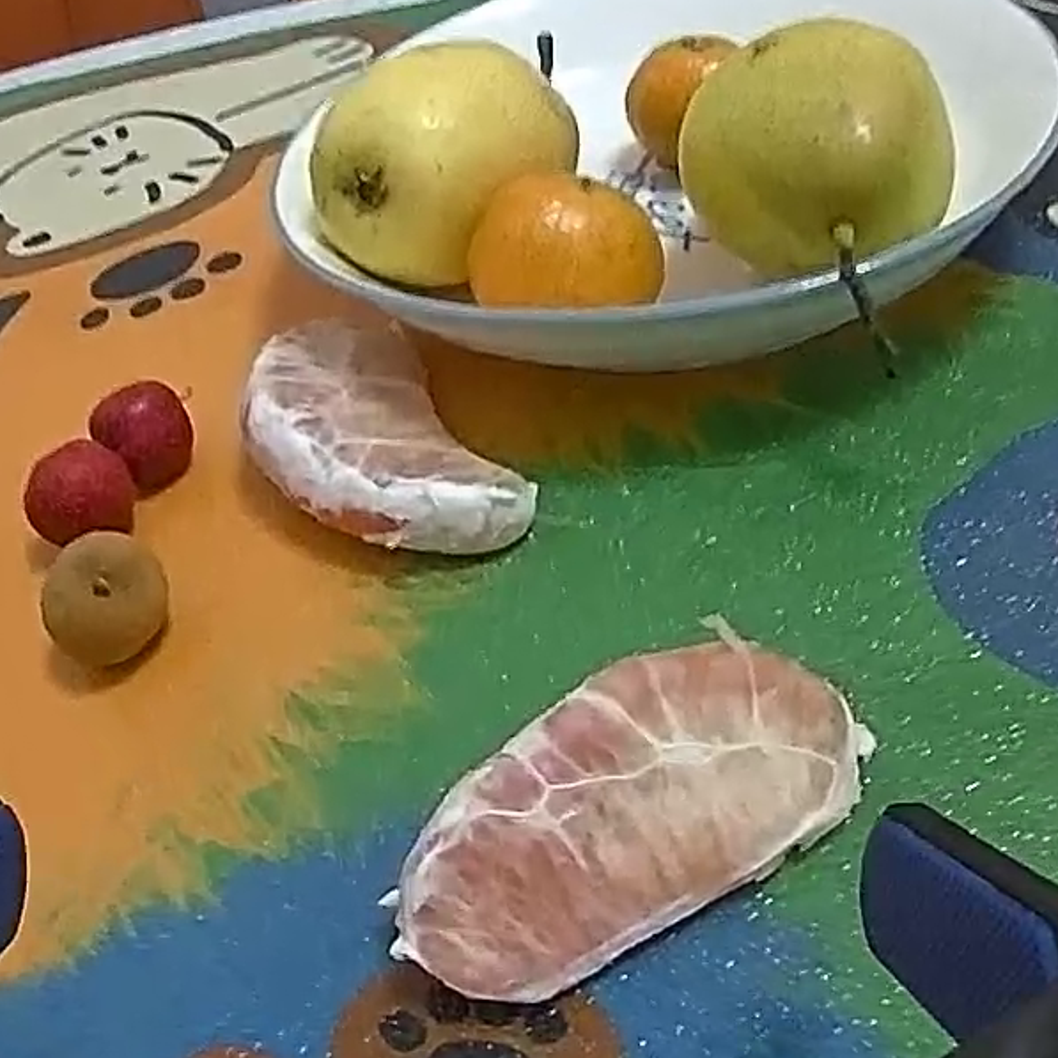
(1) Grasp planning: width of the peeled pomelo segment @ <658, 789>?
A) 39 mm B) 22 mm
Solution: A
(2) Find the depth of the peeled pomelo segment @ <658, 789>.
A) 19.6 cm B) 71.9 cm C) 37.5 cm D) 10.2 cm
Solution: A
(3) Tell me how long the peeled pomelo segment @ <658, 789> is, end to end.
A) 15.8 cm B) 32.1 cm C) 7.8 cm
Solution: C
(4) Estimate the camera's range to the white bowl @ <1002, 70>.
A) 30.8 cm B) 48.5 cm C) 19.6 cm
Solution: A
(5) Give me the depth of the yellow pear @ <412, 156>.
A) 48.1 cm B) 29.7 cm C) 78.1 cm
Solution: B
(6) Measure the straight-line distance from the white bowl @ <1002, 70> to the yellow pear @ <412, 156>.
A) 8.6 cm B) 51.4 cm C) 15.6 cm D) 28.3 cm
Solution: C
